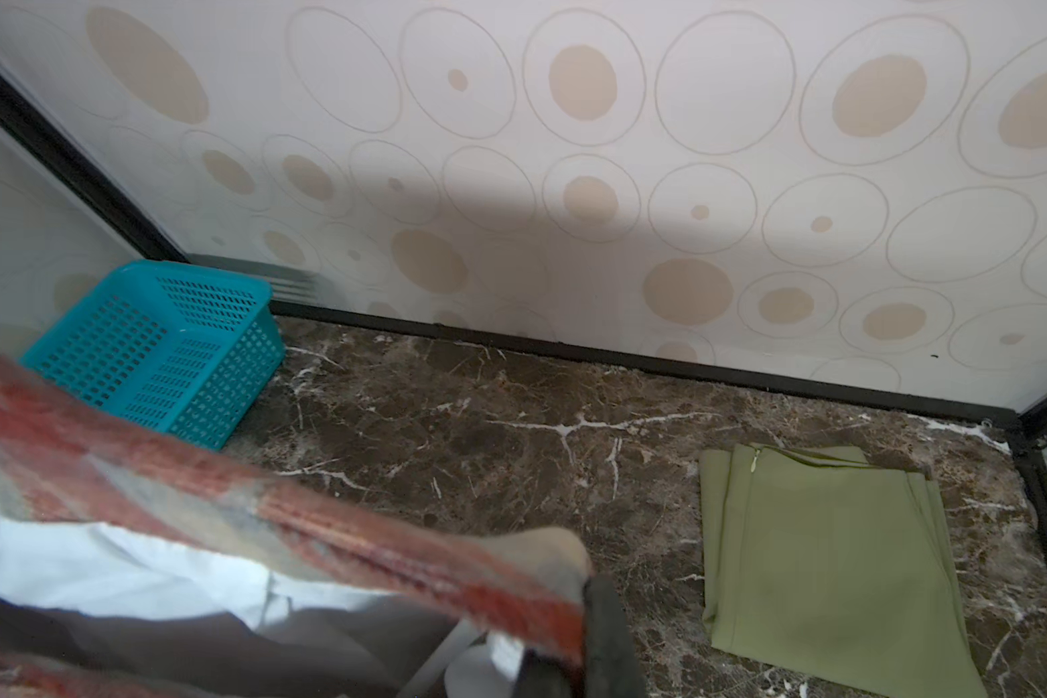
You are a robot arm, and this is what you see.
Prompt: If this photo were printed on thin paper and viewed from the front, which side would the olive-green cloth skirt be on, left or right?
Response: right

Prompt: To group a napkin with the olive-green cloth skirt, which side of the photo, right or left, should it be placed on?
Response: right

